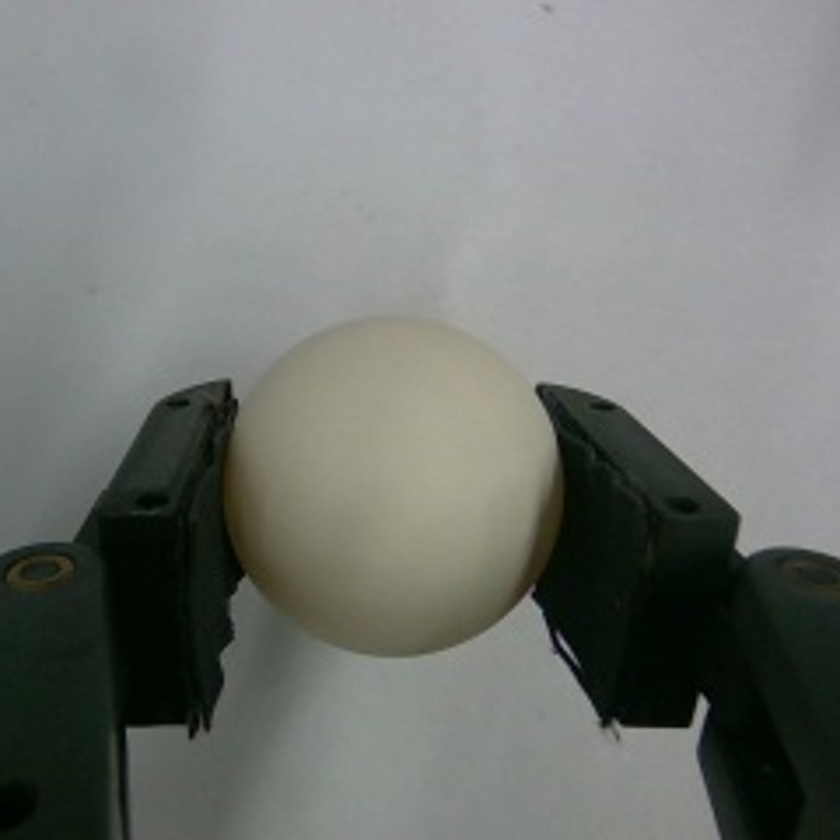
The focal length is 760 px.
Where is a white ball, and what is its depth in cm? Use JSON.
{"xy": [390, 470], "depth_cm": 6.8}
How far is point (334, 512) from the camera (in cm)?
6.8
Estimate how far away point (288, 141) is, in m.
0.145
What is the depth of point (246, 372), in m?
0.145
